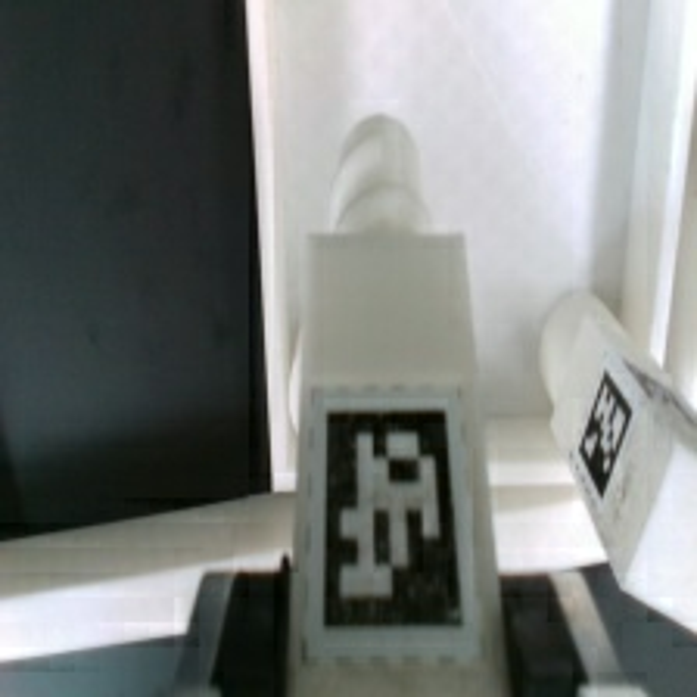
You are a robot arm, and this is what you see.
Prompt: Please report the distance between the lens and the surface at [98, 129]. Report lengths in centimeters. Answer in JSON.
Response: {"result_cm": 21.4}

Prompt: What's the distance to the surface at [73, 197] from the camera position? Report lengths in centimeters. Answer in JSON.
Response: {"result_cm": 22.0}

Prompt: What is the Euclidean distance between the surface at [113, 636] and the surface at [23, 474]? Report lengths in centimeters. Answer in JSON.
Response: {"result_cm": 6.9}

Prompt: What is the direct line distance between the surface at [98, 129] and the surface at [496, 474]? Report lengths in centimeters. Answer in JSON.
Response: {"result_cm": 19.4}

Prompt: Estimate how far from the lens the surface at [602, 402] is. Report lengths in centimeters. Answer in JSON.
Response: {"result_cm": 18.2}

